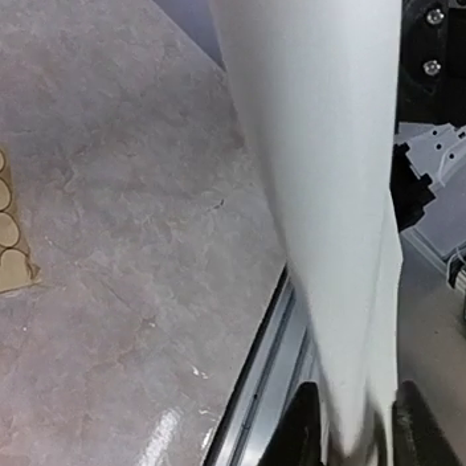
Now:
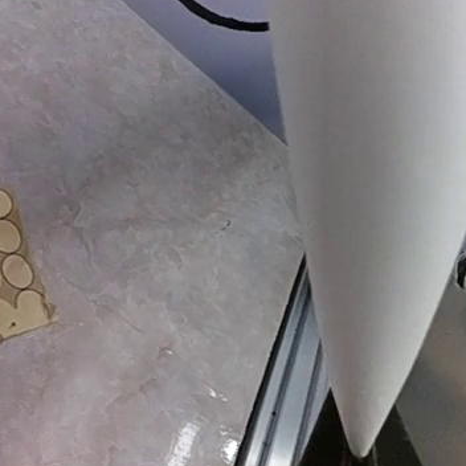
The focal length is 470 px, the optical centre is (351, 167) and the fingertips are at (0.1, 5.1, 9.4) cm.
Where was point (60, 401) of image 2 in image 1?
[36, 365]
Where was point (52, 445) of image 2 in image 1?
[24, 408]
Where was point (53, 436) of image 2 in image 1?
[26, 399]
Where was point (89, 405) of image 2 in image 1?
[65, 371]
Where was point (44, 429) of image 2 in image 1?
[17, 392]
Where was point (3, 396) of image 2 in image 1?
out of view
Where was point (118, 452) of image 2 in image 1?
[92, 421]
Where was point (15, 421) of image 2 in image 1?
out of view
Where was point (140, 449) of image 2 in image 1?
[115, 421]
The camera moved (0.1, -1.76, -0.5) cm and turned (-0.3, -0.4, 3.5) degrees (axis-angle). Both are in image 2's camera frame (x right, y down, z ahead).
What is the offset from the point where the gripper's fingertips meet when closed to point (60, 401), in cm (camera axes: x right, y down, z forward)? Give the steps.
In image 1: (36, 365)
Lens distortion: too large to triangulate
Depth by eye ~ 23.6 cm
Right of the camera ~ -18.8 cm
Down from the camera ~ 15.1 cm
From the fingertips = (right, down, depth) - fingertips = (-18.8, 15.1, 23.6) - (0.1, 5.1, 9.4) = (-18.9, 10.0, 14.2) cm
Between the fingers? no
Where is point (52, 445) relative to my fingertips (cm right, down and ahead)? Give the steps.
In image 1: (24, 408)
Lens distortion: too large to triangulate
Depth by eye ~ 21.1 cm
Right of the camera ~ -18.4 cm
Down from the camera ~ 17.0 cm
From the fingertips = (right, down, depth) - fingertips = (-18.4, 17.0, 21.1) - (0.1, 5.1, 9.4) = (-18.5, 11.9, 11.7) cm
Between the fingers? no
